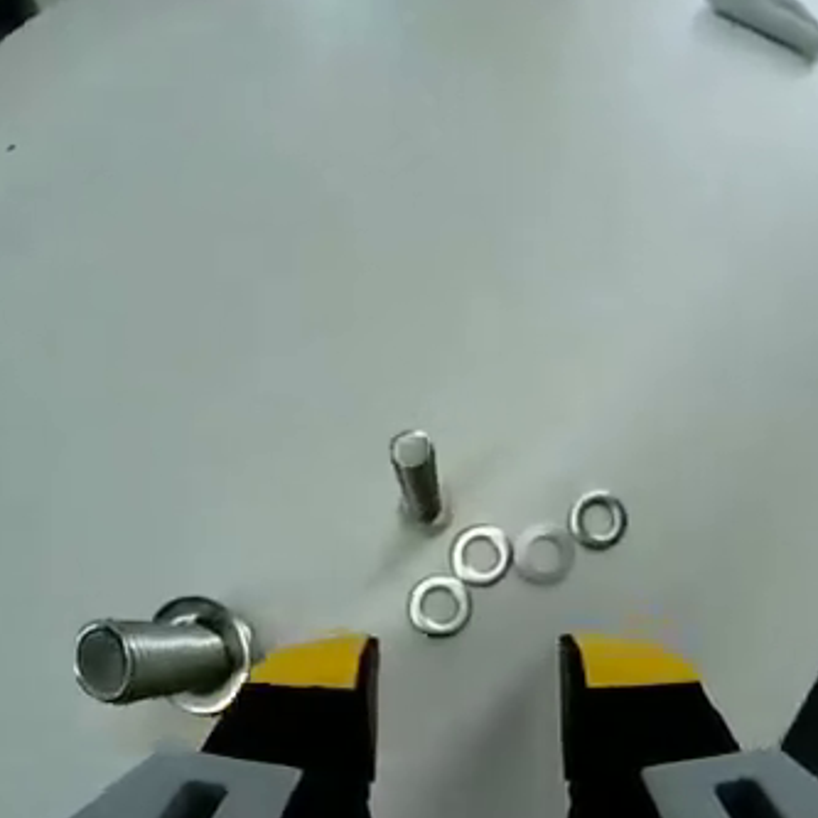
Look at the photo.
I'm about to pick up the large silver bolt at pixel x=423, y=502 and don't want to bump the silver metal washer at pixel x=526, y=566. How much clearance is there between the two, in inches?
1
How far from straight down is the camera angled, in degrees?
24
